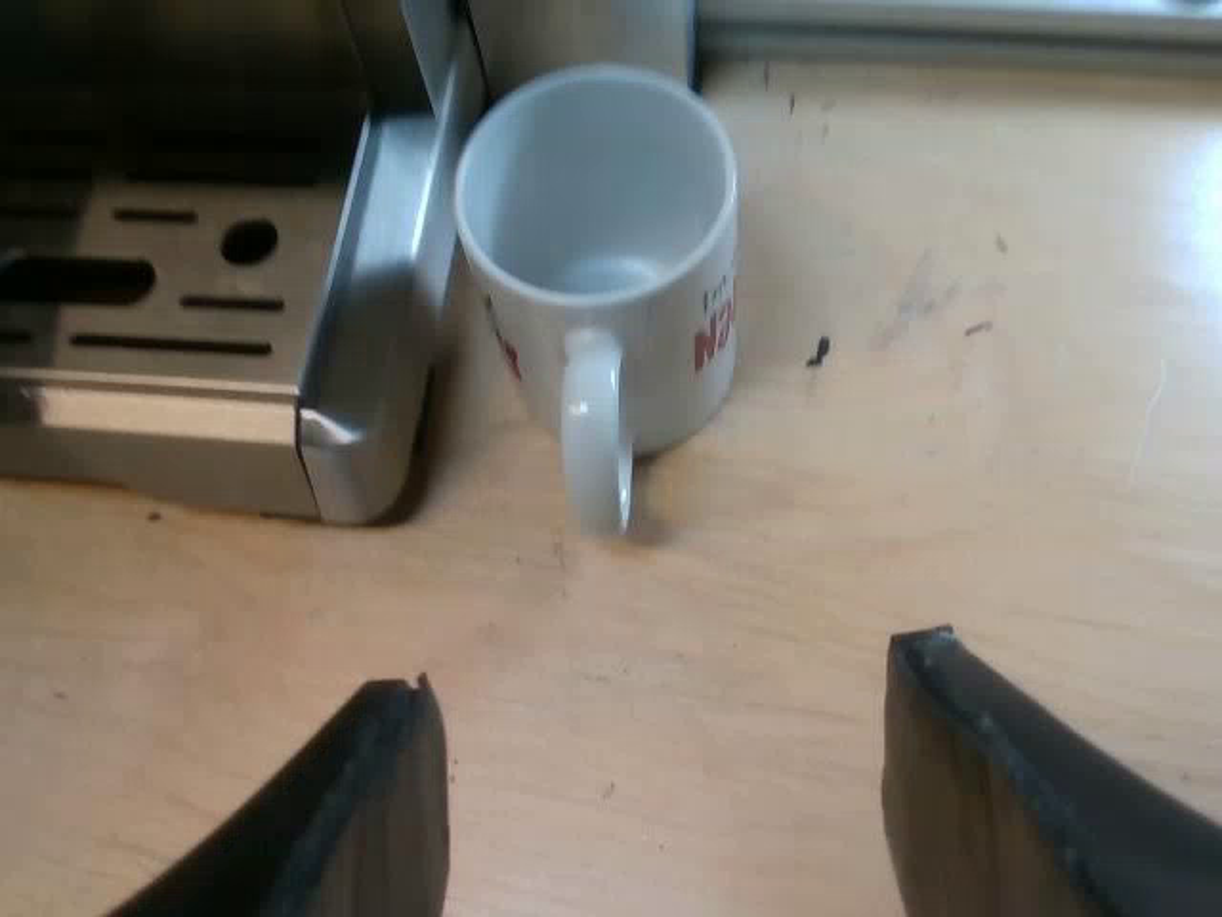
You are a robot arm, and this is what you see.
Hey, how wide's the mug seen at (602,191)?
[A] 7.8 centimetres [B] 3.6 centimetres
[A] 7.8 centimetres

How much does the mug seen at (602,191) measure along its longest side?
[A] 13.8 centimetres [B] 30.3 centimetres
[A] 13.8 centimetres

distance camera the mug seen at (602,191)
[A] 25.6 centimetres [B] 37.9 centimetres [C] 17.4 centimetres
[B] 37.9 centimetres

